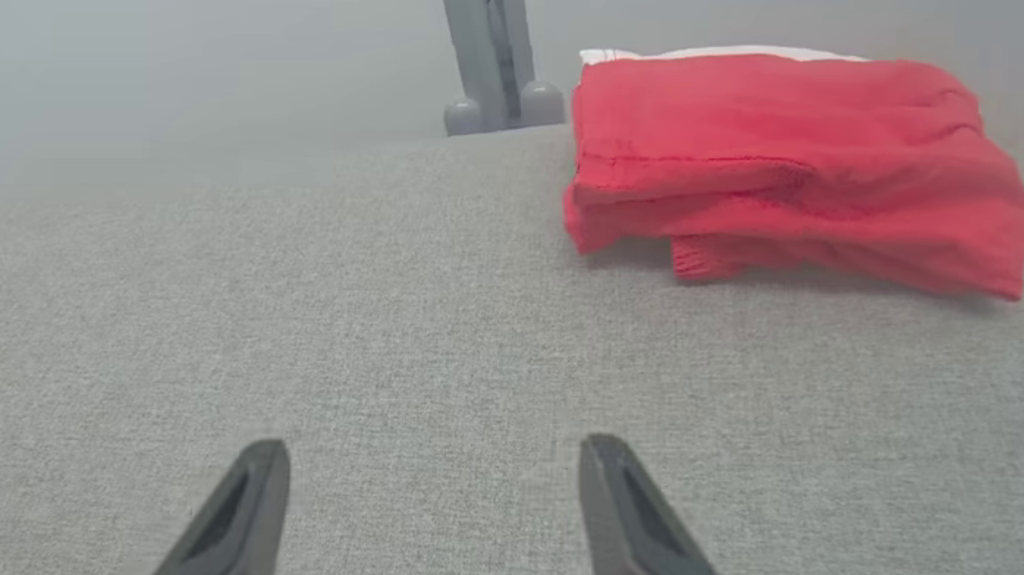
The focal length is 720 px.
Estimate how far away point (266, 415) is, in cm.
29.3
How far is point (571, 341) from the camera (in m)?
0.276
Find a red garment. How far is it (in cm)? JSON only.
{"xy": [762, 157], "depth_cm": 23.6}
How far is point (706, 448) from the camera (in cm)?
23.3
